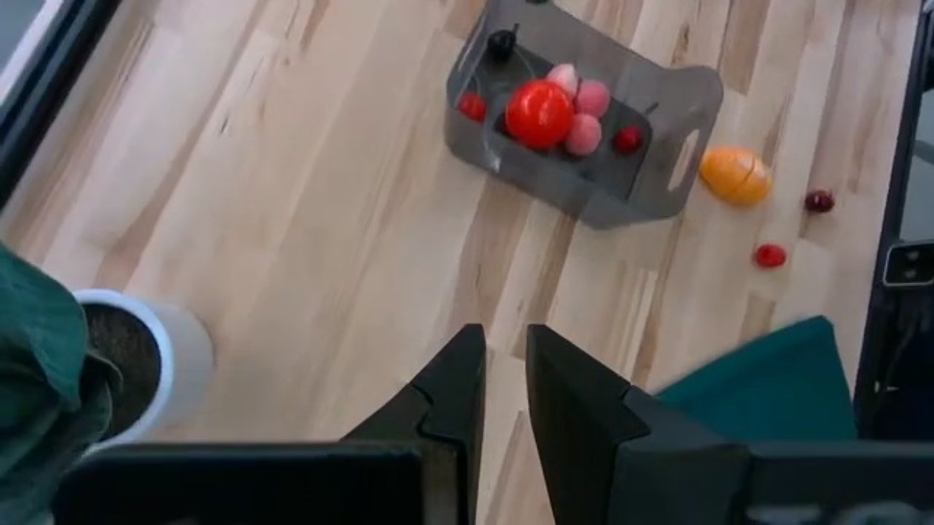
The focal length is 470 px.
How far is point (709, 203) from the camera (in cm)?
44.7
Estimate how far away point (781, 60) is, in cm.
48.9
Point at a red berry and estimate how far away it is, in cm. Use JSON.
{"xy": [628, 143], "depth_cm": 42.3}
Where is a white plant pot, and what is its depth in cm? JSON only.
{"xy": [183, 341], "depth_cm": 29.5}
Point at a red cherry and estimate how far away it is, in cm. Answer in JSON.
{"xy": [769, 257], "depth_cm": 43.6}
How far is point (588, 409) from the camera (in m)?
0.068
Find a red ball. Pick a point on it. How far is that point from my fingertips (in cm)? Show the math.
Where the fingertips would meet: at (514, 349), depth ≈ 11.0 cm
Red ball: at (540, 110), depth ≈ 37.7 cm
Ahead = object depth - fingertip depth = 37.7 - 11.0 = 26.7 cm
Right of the fingertips ≈ 4.6 cm
Down from the fingertips ≈ -14.4 cm
Total distance = sqrt(ahead^2 + right^2 + down^2) = sqrt(26.7^2 + 4.6^2 + (-14.4)^2) = 30.7 cm
